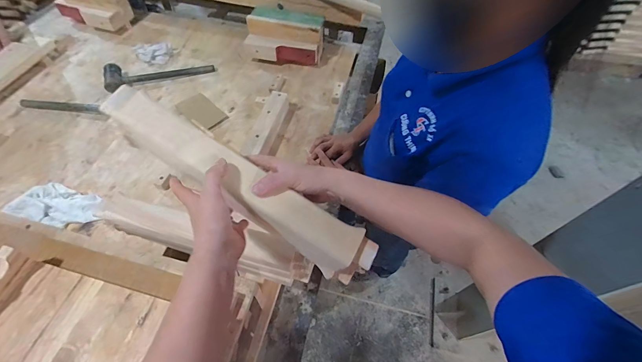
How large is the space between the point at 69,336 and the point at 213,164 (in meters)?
0.336

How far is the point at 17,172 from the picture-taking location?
0.793 m

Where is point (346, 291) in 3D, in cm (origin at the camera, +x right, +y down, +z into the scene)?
(11.6, 50.7, 139.1)

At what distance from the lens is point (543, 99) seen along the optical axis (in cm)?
40.9

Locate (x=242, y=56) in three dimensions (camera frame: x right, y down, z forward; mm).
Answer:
(-274, -432, 1057)

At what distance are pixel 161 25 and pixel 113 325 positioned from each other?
113.0cm

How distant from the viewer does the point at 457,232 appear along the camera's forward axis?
356mm

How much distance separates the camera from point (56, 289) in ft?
1.526

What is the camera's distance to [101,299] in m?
0.461

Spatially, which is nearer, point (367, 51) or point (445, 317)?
point (367, 51)

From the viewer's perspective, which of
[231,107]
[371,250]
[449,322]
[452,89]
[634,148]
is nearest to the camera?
[371,250]

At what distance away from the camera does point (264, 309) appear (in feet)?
2.004

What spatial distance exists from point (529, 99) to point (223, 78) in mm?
858

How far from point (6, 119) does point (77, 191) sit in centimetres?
40.4

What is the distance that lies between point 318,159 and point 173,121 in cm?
45.0

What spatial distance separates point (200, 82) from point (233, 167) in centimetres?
71.5

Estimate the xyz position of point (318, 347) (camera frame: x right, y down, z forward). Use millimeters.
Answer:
(-9, 684, 1252)

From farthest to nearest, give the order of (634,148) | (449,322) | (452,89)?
(634,148) > (449,322) > (452,89)

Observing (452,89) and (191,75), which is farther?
(191,75)

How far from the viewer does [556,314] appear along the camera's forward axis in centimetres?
24.7

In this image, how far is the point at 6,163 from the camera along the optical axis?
31.96 inches

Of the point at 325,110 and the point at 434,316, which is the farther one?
the point at 434,316

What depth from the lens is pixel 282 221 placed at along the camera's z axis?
0.393m
